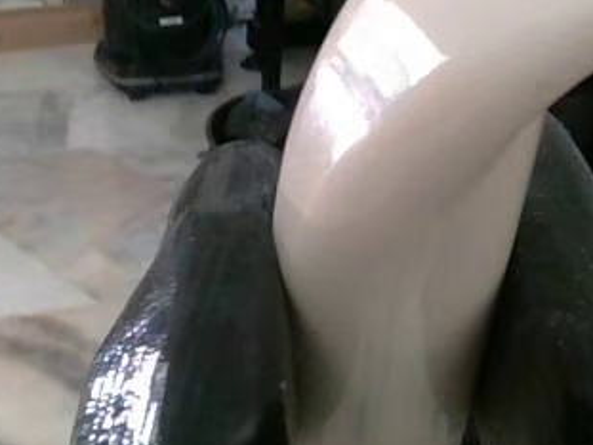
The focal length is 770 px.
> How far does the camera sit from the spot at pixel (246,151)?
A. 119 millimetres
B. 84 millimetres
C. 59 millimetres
B
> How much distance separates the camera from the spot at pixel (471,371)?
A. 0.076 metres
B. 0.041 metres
A
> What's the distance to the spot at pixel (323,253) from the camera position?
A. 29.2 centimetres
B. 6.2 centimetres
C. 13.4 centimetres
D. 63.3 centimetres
B
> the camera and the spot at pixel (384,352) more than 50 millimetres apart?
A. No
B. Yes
B
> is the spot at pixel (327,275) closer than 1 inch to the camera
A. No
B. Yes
A
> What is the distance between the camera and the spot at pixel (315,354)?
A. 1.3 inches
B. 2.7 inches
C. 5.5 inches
B
